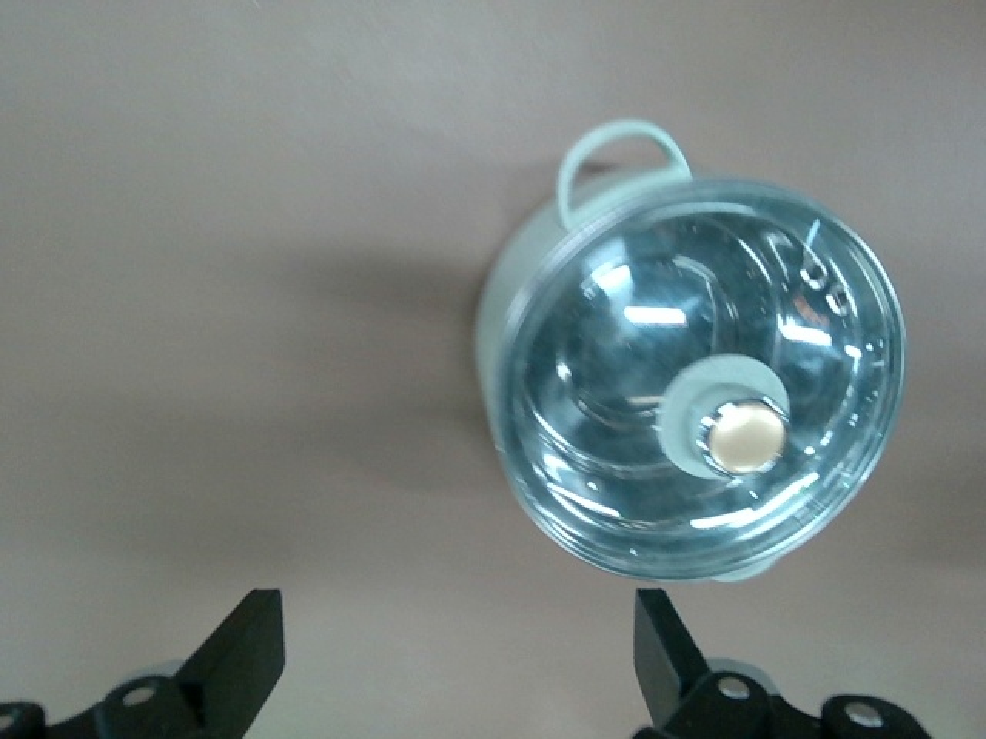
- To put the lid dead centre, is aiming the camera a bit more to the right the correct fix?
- Yes
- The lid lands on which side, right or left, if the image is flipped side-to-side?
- Left
